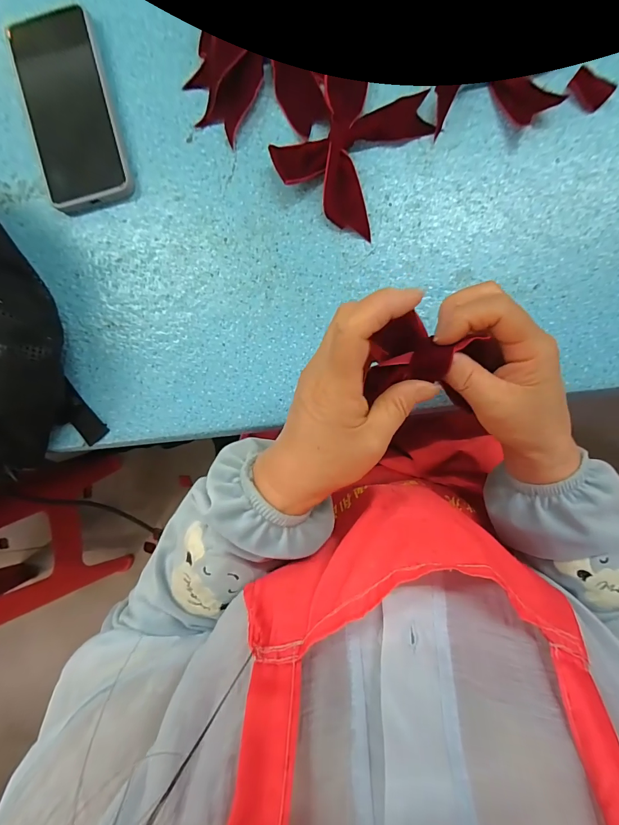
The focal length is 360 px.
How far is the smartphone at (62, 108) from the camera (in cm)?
32.1
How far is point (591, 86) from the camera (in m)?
0.298
